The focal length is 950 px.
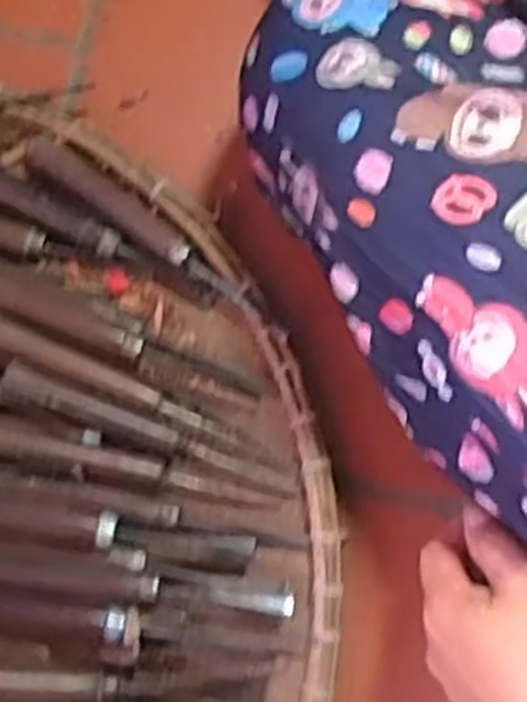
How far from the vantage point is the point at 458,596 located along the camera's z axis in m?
0.406

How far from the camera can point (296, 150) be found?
416 millimetres

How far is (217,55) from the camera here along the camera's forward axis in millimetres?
559

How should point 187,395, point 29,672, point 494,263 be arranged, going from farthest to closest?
point 187,395 → point 29,672 → point 494,263

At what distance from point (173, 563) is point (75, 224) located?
19.0 cm

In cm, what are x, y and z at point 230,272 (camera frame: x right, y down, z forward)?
(-1.8, -4.4, 52.4)

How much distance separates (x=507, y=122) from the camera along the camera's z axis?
14.87 inches

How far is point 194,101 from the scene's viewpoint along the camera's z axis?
551 millimetres

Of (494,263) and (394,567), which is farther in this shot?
(394,567)

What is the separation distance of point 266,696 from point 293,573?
0.061m

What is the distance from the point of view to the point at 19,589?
0.482 m

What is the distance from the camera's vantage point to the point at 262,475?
522mm

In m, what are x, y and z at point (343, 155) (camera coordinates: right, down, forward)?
(0.034, -0.082, 0.396)

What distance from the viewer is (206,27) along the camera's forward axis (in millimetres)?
564

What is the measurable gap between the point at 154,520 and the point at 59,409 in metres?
0.076

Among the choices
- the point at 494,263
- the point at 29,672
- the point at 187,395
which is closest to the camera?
the point at 494,263

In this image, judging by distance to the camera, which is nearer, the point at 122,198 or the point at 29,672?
the point at 29,672

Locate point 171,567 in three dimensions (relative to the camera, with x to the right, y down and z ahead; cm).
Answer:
(-4.7, 11.0, 50.4)

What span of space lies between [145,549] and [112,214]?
180 millimetres

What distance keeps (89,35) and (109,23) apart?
0.014 metres

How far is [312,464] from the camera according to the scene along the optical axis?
0.505 metres

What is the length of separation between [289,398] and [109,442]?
0.321 ft
